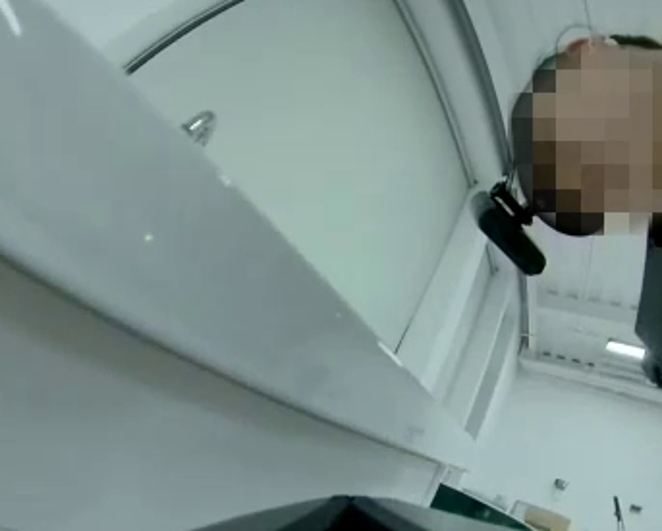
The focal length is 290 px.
| pixel x=514, y=360 camera distance (feet) | 10.1 |
| more distant: pixel x=128, y=477 or pixel x=603, y=309 | pixel x=603, y=309 |
| distant one of pixel x=543, y=230, pixel x=307, y=228 | pixel x=543, y=230 |
| Distance (pixel x=543, y=230, pixel x=307, y=228) (feet) | 7.4 |
| lens-to-pixel x=566, y=263 distance (feet) | 7.5 |
| distance from pixel x=128, y=477 to pixel x=572, y=435 (feet) | 14.5 |
